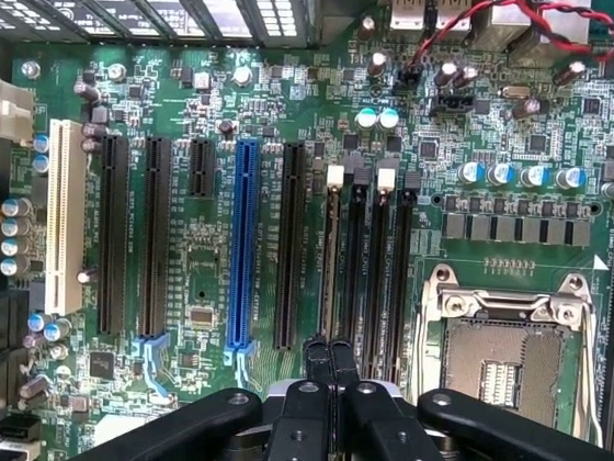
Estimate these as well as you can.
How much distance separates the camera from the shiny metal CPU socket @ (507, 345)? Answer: I'd say 19.0cm.
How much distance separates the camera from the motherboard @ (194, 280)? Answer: I'd say 19.8cm.
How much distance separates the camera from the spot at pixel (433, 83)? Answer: I'd say 18.8cm.
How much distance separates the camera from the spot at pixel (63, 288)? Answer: I'd say 18.6cm.
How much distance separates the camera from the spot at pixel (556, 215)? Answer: I'd say 18.8cm.
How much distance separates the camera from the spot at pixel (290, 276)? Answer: I'd say 18.8cm.
